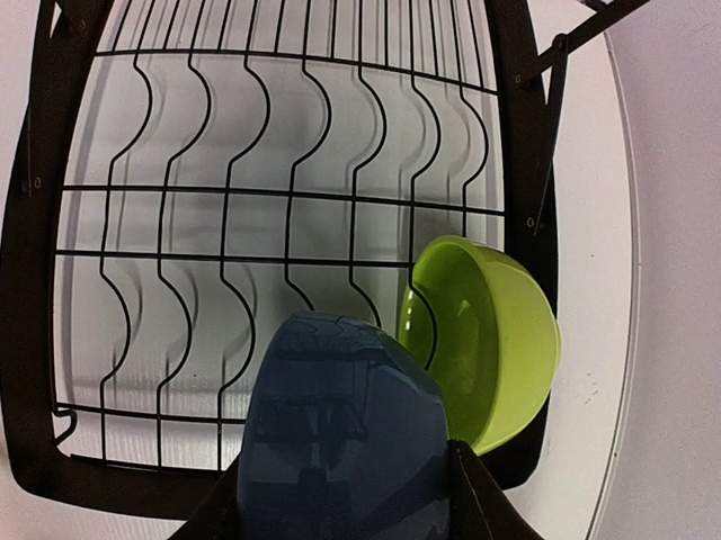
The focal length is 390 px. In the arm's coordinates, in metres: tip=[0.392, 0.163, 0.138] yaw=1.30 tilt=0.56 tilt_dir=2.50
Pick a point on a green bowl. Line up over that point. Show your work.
Green bowl: at (497, 354)
Going straight down, the gripper lands at: (349, 467)
Gap right in the image ≈ 0.062 m
Gap up in the image ≈ 0.022 m
Image right, in the arm's axes = (cos(yaw), sin(yaw)) = (cos(1.30), sin(1.30)) = (0.267, 0.964)
Image up, in the arm's axes = (-sin(yaw), cos(yaw)) = (-0.964, 0.267)
Move = gap right × image right + gap up × image up = 0.062 × (0.267, 0.964) + 0.022 × (-0.964, 0.267) = (-0.005, 0.066) m
Goal = tip + move = (0.392, 0.163) + (-0.005, 0.066) = (0.387, 0.229) m
Distance to move = √((-0.005)² + 0.066²) = 0.066 m
Lined up to begin with (within 0.02 m)? 0.066 ≥ 0.02, so no
